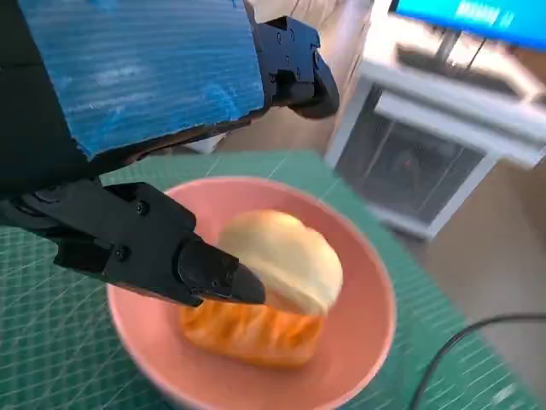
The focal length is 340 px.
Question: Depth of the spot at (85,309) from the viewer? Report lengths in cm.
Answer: 27.6

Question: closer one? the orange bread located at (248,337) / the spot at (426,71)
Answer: orange bread located at (248,337)

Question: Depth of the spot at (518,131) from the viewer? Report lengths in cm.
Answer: 89.9

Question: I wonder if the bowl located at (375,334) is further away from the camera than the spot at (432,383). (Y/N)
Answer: N

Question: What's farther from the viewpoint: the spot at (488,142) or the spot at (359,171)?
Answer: spot at (359,171)

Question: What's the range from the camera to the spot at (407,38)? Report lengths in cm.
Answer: 116.0

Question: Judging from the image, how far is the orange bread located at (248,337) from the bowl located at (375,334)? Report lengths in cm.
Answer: 8.5

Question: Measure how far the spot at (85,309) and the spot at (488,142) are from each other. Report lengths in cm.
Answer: 104.3

